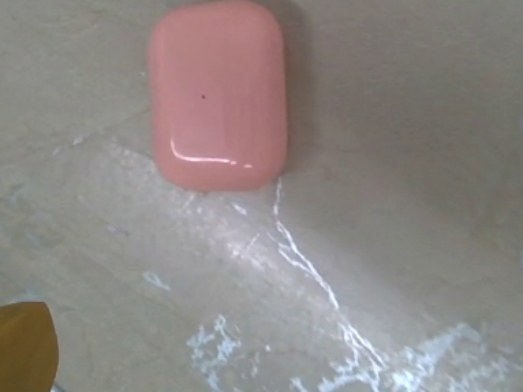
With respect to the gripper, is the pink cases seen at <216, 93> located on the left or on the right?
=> left
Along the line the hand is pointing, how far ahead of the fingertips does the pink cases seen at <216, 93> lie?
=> ~8.3 centimeters
